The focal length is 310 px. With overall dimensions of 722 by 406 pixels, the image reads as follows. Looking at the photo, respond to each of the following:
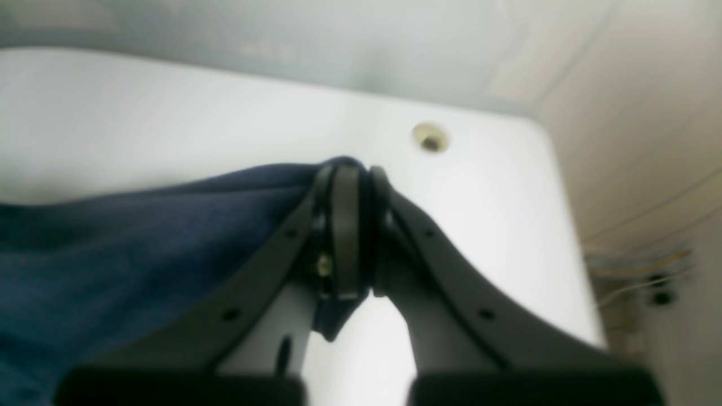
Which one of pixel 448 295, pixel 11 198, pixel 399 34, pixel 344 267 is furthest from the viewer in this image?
pixel 399 34

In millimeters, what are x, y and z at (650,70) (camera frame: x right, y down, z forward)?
(478, -221, 505)

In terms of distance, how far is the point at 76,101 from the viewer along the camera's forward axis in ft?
1.408

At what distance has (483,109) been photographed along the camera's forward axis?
59.5 cm

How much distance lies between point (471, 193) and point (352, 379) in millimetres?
302

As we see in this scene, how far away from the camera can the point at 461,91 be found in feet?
1.862

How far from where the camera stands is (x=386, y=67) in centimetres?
54.0

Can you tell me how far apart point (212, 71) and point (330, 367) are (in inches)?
18.49

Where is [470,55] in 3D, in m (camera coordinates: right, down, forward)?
(0.180, -0.246, 0.513)

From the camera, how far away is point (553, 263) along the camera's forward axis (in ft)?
1.439

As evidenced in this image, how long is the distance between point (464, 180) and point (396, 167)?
0.356 ft

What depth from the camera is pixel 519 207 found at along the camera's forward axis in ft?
1.551

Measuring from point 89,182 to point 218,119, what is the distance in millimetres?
175

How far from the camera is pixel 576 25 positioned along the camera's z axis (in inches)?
18.17

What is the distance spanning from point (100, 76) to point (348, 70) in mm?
382

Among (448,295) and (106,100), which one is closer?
(448,295)

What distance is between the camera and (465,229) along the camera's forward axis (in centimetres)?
43.7

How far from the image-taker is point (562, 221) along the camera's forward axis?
0.476m

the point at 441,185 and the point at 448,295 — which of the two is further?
the point at 441,185

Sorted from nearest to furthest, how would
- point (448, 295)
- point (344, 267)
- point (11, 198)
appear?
point (448, 295) < point (344, 267) < point (11, 198)

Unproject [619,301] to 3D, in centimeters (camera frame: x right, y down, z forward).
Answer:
(90.6, 34.5, 107.8)

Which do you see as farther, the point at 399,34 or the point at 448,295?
the point at 399,34

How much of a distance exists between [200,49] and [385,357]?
22.62 inches
